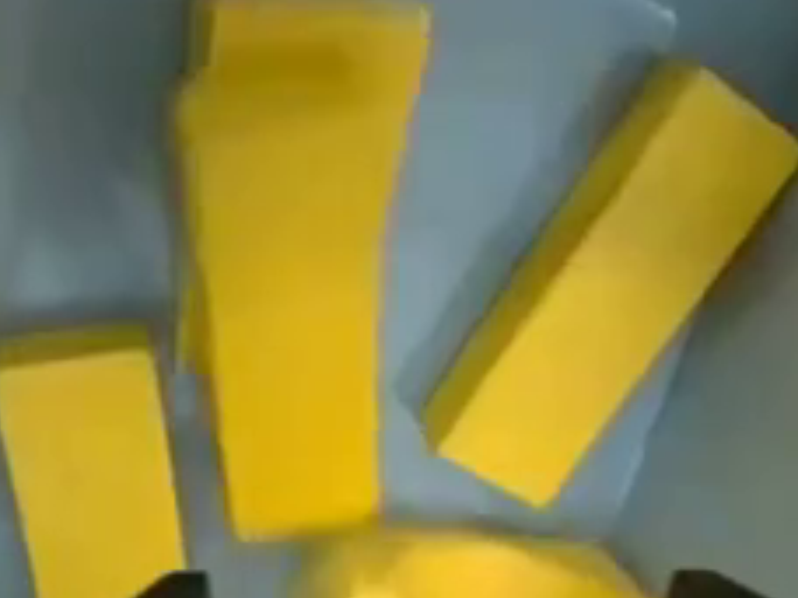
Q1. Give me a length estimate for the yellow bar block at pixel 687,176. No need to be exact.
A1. 8 centimetres

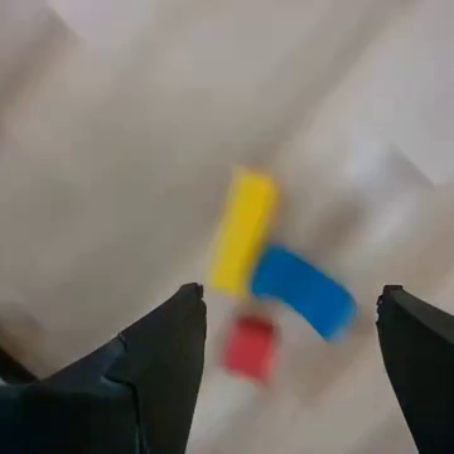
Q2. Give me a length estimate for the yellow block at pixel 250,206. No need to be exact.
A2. 8 centimetres

